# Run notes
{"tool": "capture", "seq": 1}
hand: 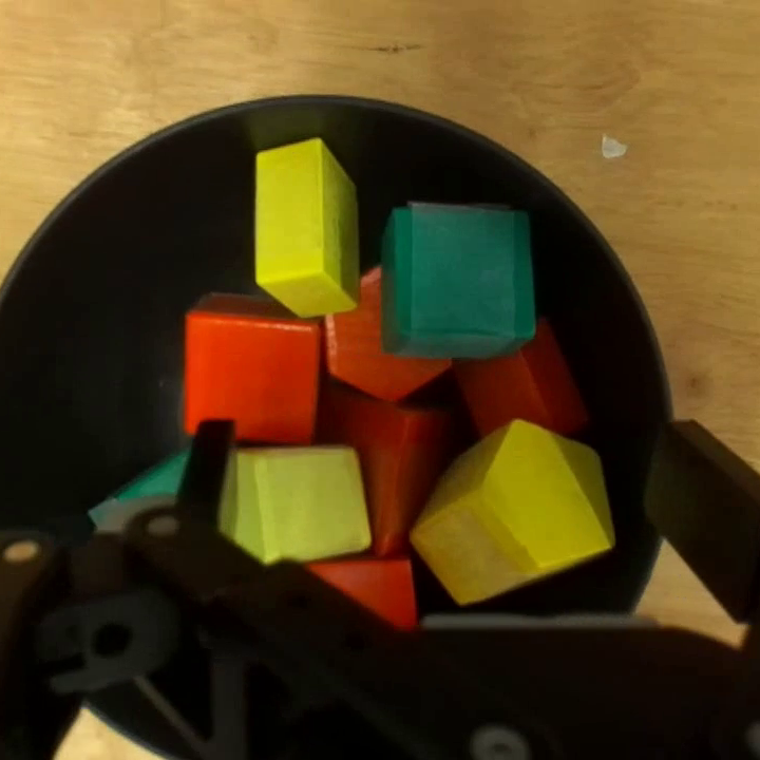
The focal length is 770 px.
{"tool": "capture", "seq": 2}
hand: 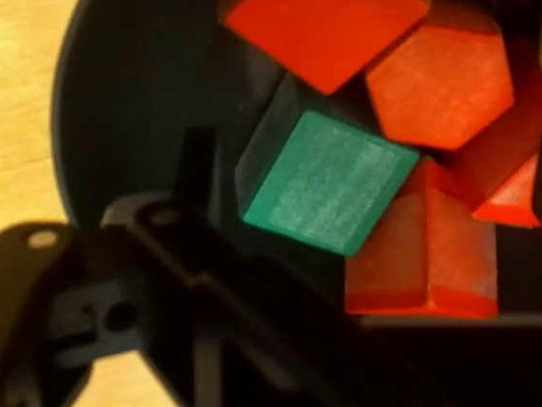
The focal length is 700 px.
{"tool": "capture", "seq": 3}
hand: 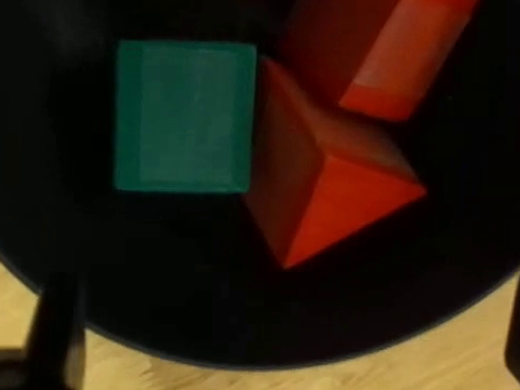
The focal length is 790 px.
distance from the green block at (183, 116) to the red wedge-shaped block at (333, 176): 43 millimetres
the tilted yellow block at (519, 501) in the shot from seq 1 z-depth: 195 millimetres
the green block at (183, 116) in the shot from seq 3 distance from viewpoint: 211 millimetres
